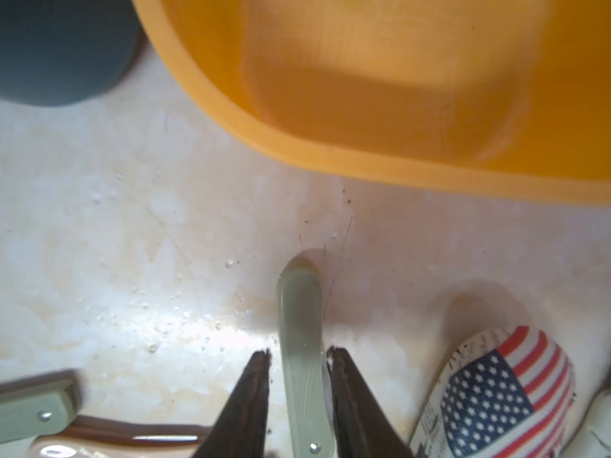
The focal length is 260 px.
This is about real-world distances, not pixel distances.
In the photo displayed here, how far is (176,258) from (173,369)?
0.179 feet

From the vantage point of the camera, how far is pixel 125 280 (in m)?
0.124

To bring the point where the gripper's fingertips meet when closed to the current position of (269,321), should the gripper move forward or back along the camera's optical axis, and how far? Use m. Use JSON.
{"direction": "forward", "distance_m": 0.037}

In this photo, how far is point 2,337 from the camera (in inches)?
4.78

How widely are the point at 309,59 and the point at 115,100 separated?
0.092 m

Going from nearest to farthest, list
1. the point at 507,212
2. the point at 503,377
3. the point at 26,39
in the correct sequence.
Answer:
the point at 26,39 < the point at 503,377 < the point at 507,212

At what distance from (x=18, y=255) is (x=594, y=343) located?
0.305m

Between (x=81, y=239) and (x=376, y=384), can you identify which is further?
(x=376, y=384)

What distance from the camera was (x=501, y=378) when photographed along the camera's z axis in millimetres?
111

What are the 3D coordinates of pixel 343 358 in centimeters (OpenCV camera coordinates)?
(1.3, 4.1, 8.9)

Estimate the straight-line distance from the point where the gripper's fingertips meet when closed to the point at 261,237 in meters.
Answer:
0.059

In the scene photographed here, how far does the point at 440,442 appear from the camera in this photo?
0.118m

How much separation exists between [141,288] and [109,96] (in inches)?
3.40

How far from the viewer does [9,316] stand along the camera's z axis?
0.121 metres

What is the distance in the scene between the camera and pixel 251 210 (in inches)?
4.96

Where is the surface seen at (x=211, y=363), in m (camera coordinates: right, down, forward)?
(-0.049, 0.065, 0.132)

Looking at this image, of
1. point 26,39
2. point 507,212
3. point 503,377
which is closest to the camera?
point 26,39

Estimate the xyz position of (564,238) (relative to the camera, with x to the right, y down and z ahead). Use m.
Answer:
(0.138, 0.005, 0.142)

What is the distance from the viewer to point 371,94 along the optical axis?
12.2 centimetres

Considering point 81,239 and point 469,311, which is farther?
point 469,311

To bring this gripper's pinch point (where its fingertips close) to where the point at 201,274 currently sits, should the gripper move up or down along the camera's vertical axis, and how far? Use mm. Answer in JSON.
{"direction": "up", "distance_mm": 29}

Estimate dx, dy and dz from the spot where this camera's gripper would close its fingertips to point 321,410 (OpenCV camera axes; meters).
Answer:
(0.011, 0.033, 0.031)

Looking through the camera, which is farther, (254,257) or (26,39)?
(254,257)

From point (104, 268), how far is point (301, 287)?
0.319 ft

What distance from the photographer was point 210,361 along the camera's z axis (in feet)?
0.432

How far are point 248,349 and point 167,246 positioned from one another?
64 millimetres

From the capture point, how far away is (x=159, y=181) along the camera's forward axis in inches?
4.74
